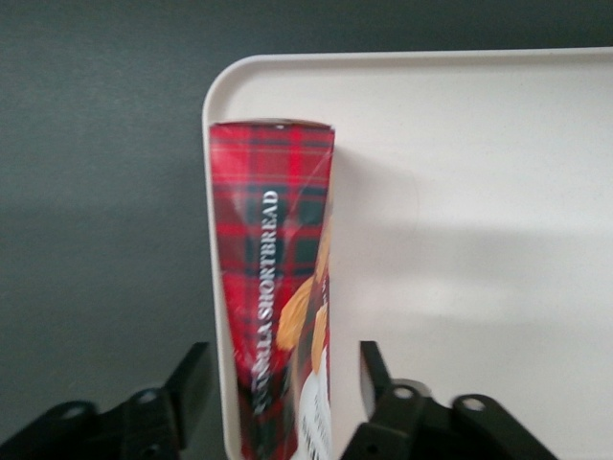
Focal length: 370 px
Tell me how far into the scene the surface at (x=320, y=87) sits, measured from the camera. ~8.3 inches
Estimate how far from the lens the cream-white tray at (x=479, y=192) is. ~8.7 inches
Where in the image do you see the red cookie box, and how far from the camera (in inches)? (x=273, y=278), 4.6 inches
